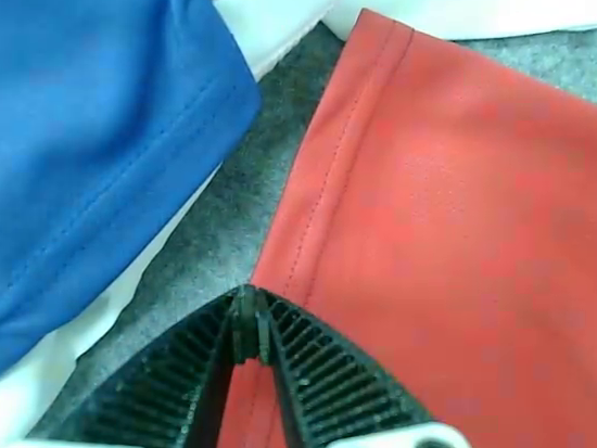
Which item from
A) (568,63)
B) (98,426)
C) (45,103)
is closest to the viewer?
(98,426)

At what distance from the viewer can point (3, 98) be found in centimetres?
10.5

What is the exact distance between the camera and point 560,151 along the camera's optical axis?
6.21 inches

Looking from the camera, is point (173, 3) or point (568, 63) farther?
point (568, 63)

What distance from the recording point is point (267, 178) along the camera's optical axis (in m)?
0.160

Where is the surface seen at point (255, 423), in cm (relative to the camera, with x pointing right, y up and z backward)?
(-1.2, -5.7, -14.1)

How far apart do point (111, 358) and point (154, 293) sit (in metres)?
0.023

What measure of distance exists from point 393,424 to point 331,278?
6.7 centimetres

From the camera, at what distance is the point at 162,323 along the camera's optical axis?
5.96 inches

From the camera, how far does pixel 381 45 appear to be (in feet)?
0.521

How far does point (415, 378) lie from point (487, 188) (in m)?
0.062

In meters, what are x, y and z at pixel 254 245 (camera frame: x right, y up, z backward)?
(-0.014, -0.007, -0.156)

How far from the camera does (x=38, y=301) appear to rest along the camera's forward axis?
114 millimetres

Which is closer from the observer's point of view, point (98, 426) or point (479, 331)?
point (98, 426)

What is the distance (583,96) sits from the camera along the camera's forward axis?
0.563ft

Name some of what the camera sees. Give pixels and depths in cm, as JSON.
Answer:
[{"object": "blue cloth", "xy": [63, 127], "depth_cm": 10.7}, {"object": "red hem", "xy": [301, 258], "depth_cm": 14.7}]

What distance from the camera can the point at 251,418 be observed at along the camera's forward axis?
141 millimetres

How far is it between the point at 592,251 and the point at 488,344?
4.3 cm
